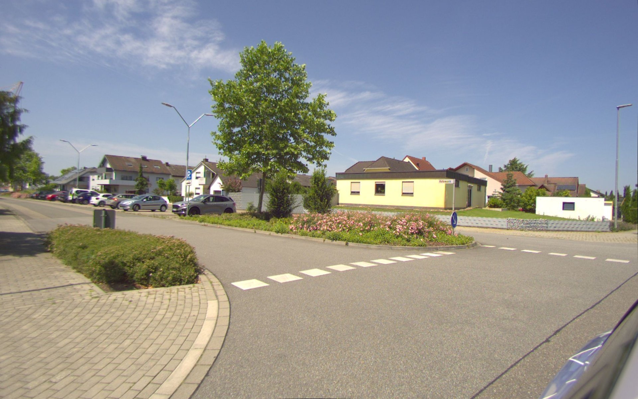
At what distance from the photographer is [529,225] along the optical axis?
20.1 metres

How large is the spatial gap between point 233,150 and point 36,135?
10.2 meters

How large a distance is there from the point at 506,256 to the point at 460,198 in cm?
2420

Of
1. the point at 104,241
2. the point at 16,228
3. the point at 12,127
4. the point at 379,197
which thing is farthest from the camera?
the point at 379,197

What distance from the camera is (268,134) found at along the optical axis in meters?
19.1

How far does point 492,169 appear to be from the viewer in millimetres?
70089

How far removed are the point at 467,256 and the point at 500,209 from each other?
26.7 metres

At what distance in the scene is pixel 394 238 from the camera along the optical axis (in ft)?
36.4

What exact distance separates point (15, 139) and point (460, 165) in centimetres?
7046

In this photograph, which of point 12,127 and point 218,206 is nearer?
point 12,127

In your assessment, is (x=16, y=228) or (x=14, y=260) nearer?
(x=14, y=260)

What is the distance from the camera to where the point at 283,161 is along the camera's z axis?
743 inches

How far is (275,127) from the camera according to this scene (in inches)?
756

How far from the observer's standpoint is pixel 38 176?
6322cm

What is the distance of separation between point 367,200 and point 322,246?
24.4 meters

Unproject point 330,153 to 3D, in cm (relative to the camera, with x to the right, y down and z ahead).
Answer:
(91, -239, 1928)

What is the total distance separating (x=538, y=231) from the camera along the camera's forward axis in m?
19.3

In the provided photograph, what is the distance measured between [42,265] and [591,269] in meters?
11.9

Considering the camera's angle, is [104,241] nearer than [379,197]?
Yes

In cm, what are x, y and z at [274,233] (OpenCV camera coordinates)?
(-169, 152, 1380)

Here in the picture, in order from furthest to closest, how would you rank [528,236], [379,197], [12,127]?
[379,197], [528,236], [12,127]

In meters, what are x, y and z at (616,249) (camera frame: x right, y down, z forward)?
(10.80, 1.85, 11.79)

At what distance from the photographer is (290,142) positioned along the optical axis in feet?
67.4
